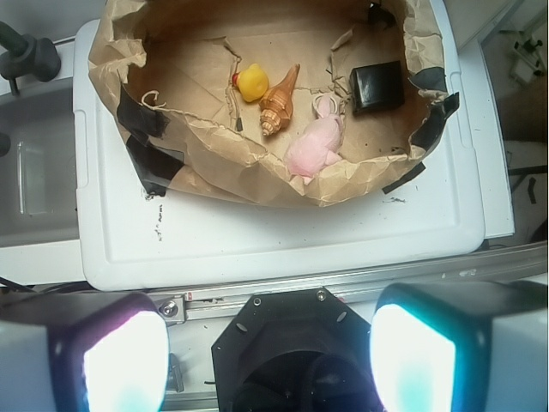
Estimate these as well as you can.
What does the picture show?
A robot gripper's view of a brown paper container on a white surface, holding a few small items including a shell, a pink toy and a black box.
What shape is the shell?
It is a long spiral that tapers to a point.
I'm about to grab the black box located at column 378, row 86. How wide is it?
5.0 centimetres
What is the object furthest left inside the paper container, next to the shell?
It is a small yellow toy that looks like a rubber duck.
Quick one: is the yellow duck located at column 252, row 82 under 1 centimetre wide? Reply YES or NO.
NO
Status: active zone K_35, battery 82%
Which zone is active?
The active zone is K_35.
